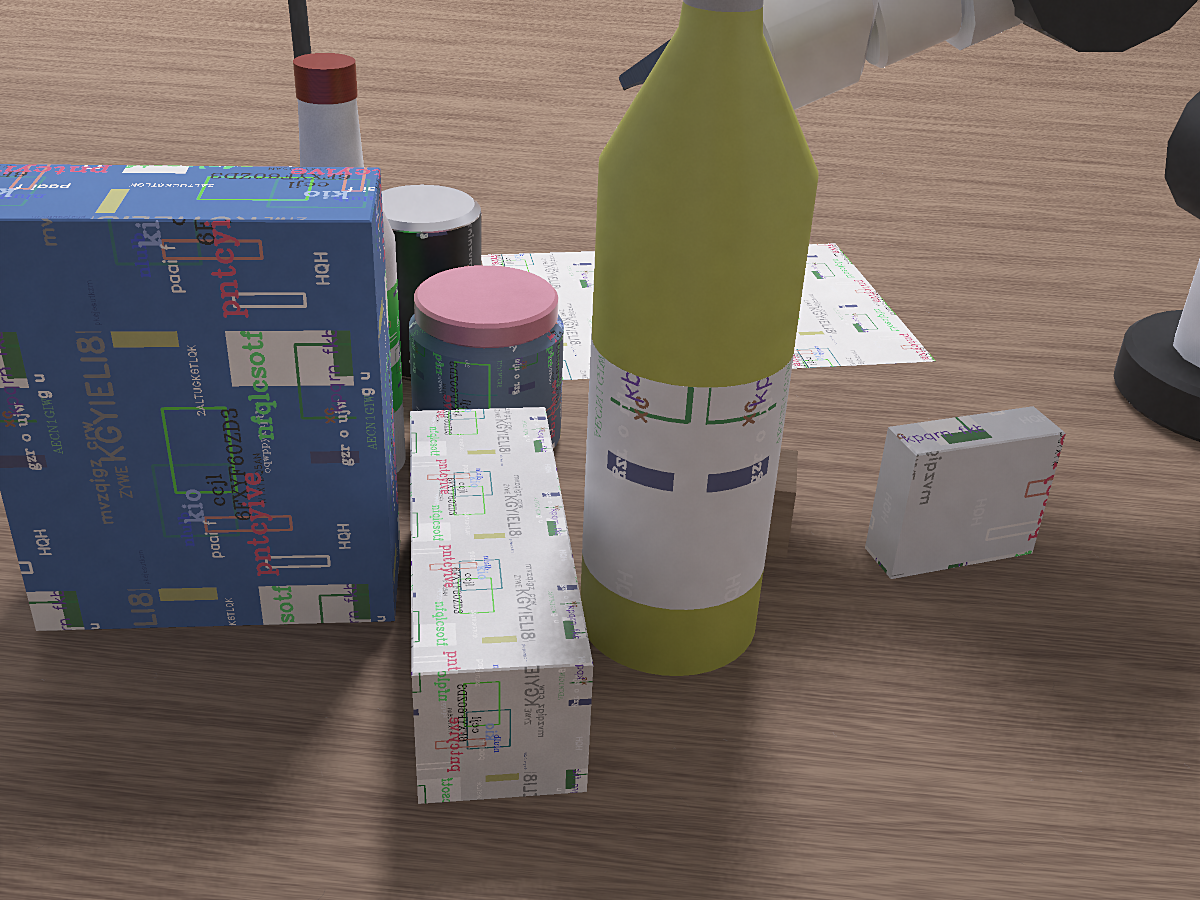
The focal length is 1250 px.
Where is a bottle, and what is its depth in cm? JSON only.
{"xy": [692, 345], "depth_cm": 49.3}
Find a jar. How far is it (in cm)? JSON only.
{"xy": [487, 342], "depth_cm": 67.7}
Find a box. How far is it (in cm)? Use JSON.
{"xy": [494, 611], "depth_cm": 50.8}
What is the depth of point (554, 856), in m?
0.494
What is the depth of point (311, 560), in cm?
58.5
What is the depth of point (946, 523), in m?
0.646
